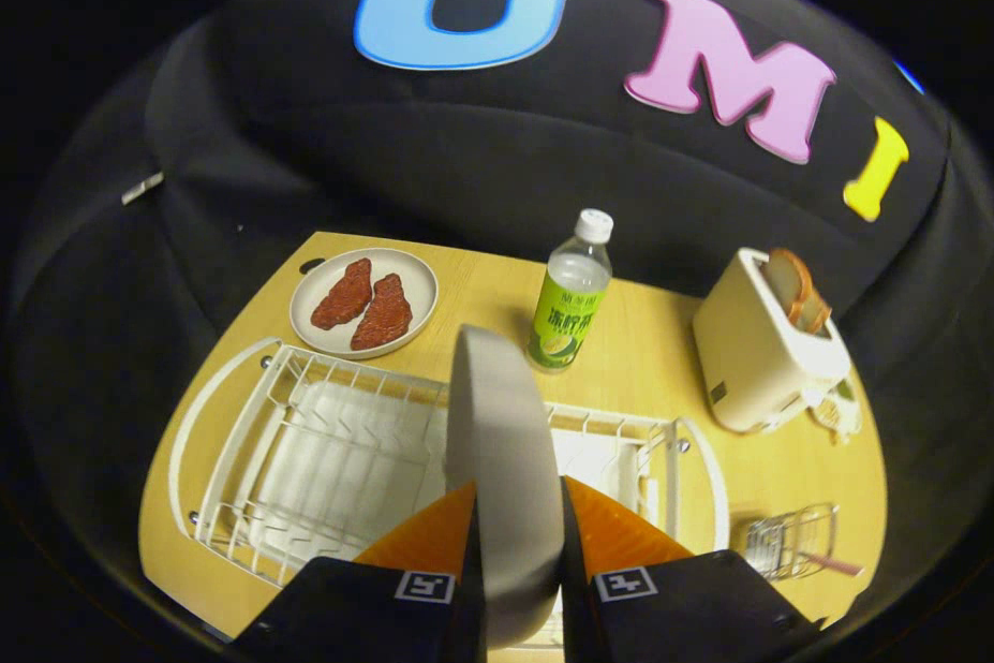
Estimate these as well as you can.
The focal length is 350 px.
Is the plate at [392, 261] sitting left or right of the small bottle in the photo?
left

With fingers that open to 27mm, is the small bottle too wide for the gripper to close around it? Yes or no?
yes

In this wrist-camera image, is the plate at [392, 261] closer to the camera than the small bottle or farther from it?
farther

